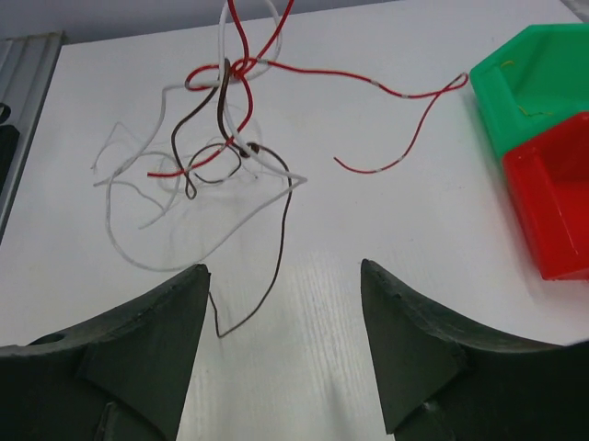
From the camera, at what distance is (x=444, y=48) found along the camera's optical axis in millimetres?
458

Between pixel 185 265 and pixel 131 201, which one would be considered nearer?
pixel 185 265

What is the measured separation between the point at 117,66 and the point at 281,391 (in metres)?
0.445

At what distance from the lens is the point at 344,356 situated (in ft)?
0.872

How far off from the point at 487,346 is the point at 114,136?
1.394ft

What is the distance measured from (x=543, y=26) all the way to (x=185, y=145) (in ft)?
1.219

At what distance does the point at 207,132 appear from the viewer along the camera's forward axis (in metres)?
0.394

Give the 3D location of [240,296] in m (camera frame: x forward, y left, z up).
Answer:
(0.294, 0.045, -0.059)

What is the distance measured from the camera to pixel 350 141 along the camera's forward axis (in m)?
0.378

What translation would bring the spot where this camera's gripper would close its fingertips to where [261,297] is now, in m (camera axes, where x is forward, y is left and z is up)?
(0.143, 0.022, -0.040)

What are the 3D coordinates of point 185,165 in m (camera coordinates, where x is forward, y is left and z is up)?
(0.370, 0.113, 0.059)

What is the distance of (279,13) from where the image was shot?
52.6cm

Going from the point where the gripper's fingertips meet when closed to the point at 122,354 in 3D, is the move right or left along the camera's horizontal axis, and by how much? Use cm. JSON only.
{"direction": "left", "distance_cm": 3.1}

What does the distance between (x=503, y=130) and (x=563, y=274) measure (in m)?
0.143

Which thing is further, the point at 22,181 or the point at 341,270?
the point at 22,181

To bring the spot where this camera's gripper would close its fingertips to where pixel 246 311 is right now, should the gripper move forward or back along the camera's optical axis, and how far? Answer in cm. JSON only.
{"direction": "forward", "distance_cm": 13.7}

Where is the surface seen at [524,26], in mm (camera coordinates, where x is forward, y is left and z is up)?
(477, -302, 262)

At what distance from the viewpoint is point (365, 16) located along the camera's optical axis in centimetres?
50.3

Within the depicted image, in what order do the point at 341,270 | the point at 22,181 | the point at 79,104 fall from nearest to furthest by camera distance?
the point at 341,270 → the point at 22,181 → the point at 79,104

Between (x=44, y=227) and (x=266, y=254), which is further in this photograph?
(x=44, y=227)

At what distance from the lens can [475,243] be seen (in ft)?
1.015

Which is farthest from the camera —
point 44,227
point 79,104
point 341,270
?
point 79,104

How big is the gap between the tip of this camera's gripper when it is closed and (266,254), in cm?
16.5

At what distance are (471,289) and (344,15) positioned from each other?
418 millimetres

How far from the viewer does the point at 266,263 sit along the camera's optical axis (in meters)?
0.308

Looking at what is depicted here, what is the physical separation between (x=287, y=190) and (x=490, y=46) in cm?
34.0

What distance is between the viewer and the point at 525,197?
0.966 feet
